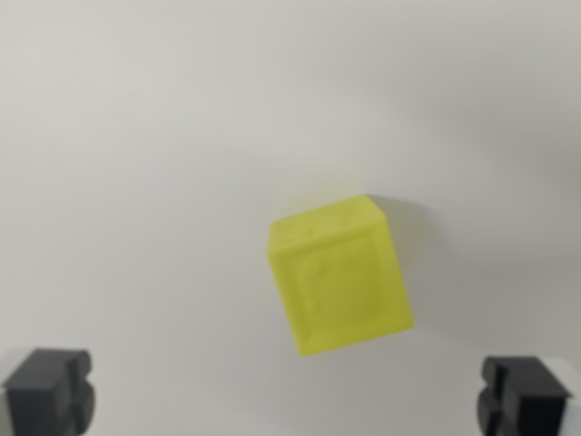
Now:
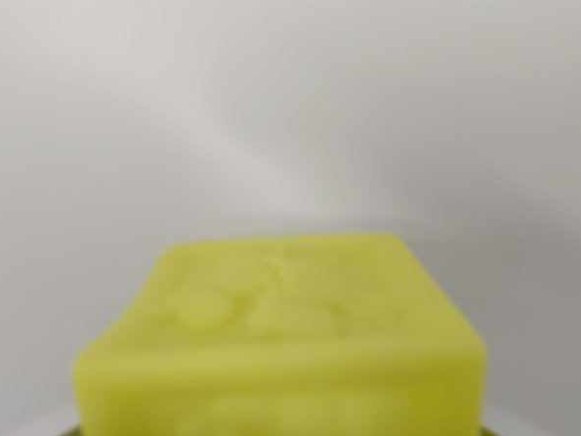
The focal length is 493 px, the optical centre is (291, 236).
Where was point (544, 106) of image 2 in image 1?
[434, 118]
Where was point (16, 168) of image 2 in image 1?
[184, 217]
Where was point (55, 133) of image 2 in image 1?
[199, 195]
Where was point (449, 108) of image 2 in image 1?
[387, 132]
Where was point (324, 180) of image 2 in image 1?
[335, 183]
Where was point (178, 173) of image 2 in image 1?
[262, 199]
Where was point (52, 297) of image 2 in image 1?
[212, 279]
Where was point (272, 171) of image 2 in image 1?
[308, 186]
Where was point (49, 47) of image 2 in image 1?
[189, 155]
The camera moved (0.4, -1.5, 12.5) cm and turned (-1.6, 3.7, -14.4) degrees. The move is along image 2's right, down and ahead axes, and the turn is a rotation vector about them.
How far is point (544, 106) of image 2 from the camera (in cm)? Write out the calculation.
Same point in image 1: (434, 118)
Lens distortion: small
Without the rotation = (434, 118) rotated by (1.6, -3.7, 14.4) degrees = (427, 141)
Disparity in x = 427 - 544 = -117 px
Pixels from centre = 427 - 291 = 136 px
Depth = (focal length · move right - pixels from centre · move ahead) / disparity = (493 · 0.4 - 136 · 12.5) / (-117) = (197.2 - 1700) / (-117) = -1502.8 / (-117) = 12.8 cm
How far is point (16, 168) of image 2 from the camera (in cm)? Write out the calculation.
Same point in image 1: (184, 217)
Lens distortion: small
Without the rotation = (184, 217) rotated by (1.6, -3.7, 14.4) degrees = (160, 172)
Disparity in x = 160 - 16 = 144 px
Pixels from centre = 160 - 291 = -131 px
Depth = (focal length · move right - pixels from centre · move ahead) / disparity = (493 · 0.4 - (-131) · 12.5) / 144 = (197.2 - (-1637.5)) / 144 = 1834.7 / 144 = 12.7 cm
